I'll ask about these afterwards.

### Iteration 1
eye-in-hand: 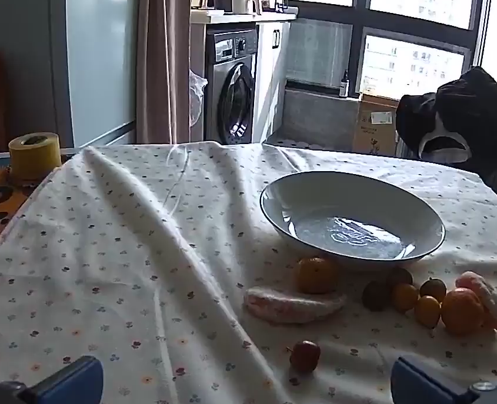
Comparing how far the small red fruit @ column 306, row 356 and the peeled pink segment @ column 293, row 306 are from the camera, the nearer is the small red fruit.
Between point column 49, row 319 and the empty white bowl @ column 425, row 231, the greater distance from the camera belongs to the empty white bowl @ column 425, row 231.
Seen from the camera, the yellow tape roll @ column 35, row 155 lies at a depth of 58.0 centimetres.
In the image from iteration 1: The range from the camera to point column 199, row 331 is 33.6 centimetres.

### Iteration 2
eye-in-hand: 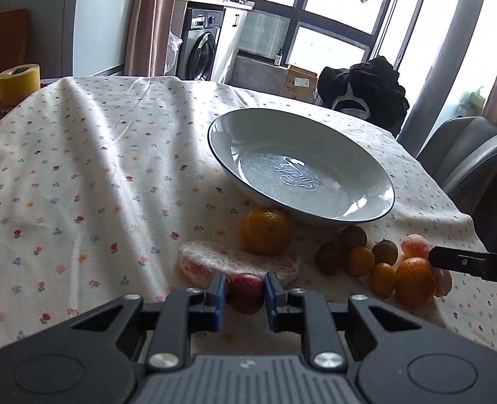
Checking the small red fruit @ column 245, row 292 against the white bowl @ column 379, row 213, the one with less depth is the small red fruit.
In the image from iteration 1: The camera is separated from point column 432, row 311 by 35.0 centimetres.

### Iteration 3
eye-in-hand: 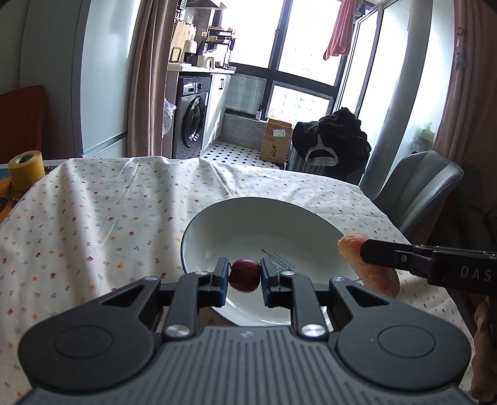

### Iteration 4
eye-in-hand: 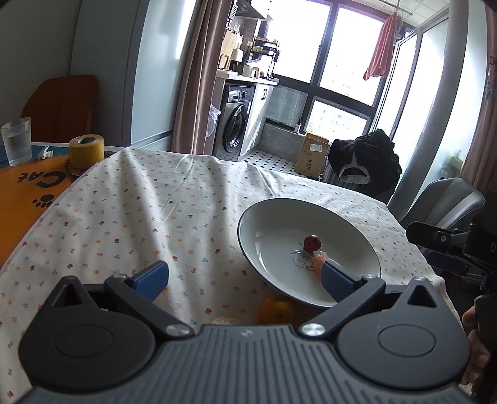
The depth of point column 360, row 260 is 30.3 centimetres.
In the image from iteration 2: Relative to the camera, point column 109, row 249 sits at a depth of 17.9 centimetres.
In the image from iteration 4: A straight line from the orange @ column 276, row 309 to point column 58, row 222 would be 30.0 centimetres long.

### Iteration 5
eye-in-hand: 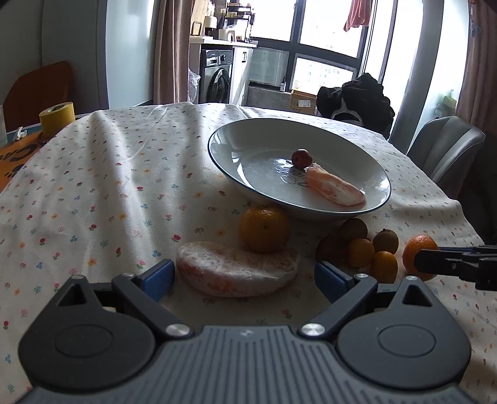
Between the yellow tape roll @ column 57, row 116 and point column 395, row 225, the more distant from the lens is the yellow tape roll @ column 57, row 116.
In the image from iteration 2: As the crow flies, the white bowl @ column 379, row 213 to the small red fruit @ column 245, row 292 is 17.4 centimetres.
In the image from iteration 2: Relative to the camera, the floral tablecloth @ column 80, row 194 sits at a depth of 21.0 centimetres.
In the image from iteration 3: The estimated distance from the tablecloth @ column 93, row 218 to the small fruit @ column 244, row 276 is 25.0 centimetres.
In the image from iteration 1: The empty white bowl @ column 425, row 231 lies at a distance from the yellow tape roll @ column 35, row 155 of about 52.9 centimetres.
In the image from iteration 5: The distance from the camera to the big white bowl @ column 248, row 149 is 28.0 centimetres.
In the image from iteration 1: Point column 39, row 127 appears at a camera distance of 109.4 centimetres.
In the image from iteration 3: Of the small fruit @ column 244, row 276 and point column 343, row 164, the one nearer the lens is the small fruit @ column 244, row 276.
